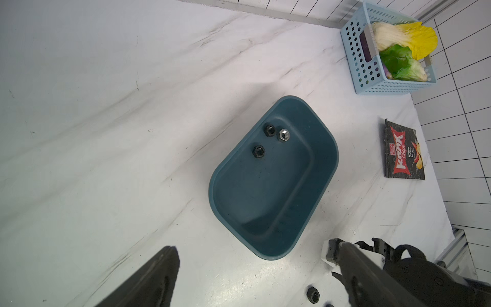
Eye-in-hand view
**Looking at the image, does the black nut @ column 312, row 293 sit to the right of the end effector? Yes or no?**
yes

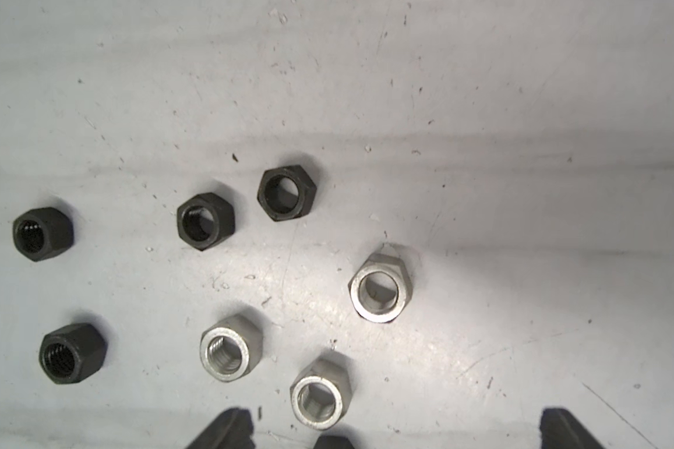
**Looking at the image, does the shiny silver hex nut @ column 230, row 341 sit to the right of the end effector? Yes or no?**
no

